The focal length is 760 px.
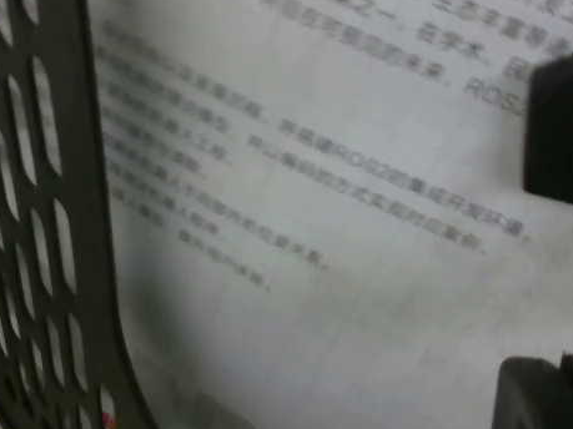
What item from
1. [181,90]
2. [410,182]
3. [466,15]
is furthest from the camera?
[181,90]

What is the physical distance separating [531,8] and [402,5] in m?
0.024

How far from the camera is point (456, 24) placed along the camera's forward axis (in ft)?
0.473

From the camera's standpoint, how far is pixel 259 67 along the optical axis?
0.556ft

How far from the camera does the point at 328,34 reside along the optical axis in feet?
0.517

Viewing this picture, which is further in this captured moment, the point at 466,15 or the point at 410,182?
the point at 410,182

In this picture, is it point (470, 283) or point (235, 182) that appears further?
point (235, 182)

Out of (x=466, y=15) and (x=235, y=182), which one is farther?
(x=235, y=182)

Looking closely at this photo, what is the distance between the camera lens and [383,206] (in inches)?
6.62

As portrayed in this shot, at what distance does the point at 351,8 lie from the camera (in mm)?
153

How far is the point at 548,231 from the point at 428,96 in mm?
36

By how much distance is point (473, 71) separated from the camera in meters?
0.146

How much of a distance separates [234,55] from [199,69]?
11 millimetres

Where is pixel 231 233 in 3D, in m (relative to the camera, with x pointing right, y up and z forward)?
(-0.014, -0.005, 0.195)

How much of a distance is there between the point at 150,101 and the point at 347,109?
0.054 m

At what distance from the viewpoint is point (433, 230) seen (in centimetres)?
16.5

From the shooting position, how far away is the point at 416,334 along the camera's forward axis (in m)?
0.179

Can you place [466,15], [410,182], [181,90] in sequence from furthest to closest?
[181,90]
[410,182]
[466,15]

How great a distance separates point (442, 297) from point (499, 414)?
5.6 cm

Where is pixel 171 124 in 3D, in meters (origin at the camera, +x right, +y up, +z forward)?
(-0.029, 0.023, 0.189)

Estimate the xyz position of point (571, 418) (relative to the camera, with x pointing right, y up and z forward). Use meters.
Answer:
(0.035, -0.025, 0.094)

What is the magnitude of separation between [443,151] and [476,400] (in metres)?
0.062

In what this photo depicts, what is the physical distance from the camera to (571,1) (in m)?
0.133
